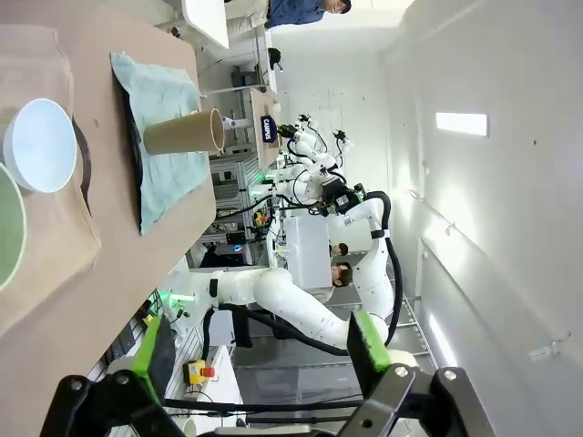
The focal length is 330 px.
Camera-to-point at (153,199) range?
[A] 1.09 m [B] 0.66 m
B
What's the range from the camera to the point at (325,68)?
[A] 6.87 m [B] 4.71 m
B
From the viewpoint of this shot, is the point at (457,221) under 2 m away?
[A] No [B] Yes
A
Quick check: how far is the point at (153,199) from the point at (500,160)?
[A] 2.38 m [B] 1.10 m
A
Estimate, in the real 3D scene, the distance from the point at (151,116) to the point at (325,68).
[A] 4.68 m [B] 32.42 m [C] 17.01 m [D] 8.92 m
A
